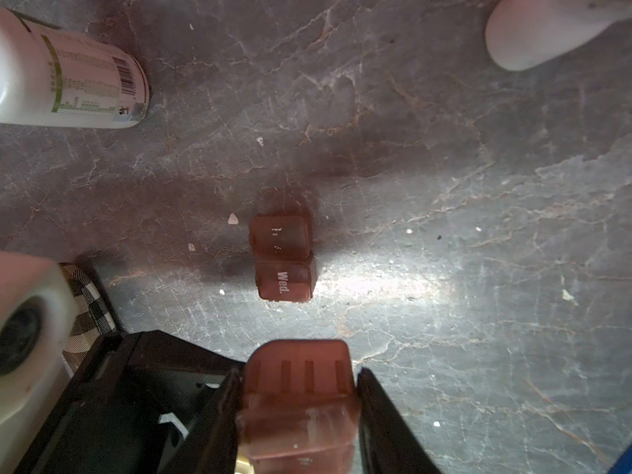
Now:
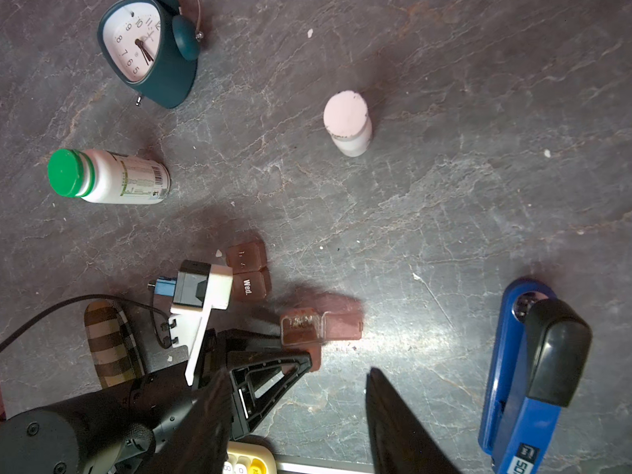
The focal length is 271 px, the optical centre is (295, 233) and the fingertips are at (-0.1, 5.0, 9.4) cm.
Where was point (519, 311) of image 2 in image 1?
out of view
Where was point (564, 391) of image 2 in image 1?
out of view
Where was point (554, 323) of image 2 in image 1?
out of view
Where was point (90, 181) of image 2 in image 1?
out of view
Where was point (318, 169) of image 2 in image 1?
[430, 90]
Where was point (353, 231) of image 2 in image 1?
[474, 211]
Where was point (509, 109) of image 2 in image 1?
out of view
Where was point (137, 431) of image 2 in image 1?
out of view
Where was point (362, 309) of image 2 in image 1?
[459, 328]
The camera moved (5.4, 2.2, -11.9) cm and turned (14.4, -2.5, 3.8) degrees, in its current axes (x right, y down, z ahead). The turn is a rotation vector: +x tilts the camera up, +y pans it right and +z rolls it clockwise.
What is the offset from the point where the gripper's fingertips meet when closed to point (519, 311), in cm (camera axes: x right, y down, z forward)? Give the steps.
Match in image 1: out of view, so can't triangulate
Estimated depth ≈ 22.8 cm
Right of the camera ≈ 18.9 cm
Down from the camera ≈ 6.2 cm
Offset = (right, down, depth) - fingertips = (18.9, 6.2, 22.8) - (-0.1, 5.0, 9.4) = (19.0, 1.2, 13.4) cm
Between the fingers? no
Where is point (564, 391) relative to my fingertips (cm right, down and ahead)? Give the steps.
Match in image 1: out of view, so can't triangulate
Estimated depth ≈ 18.5 cm
Right of the camera ≈ 18.5 cm
Down from the camera ≈ 10.2 cm
Offset = (right, down, depth) - fingertips = (18.5, 10.2, 18.5) - (-0.1, 5.0, 9.4) = (18.6, 5.2, 9.1) cm
Between the fingers? no
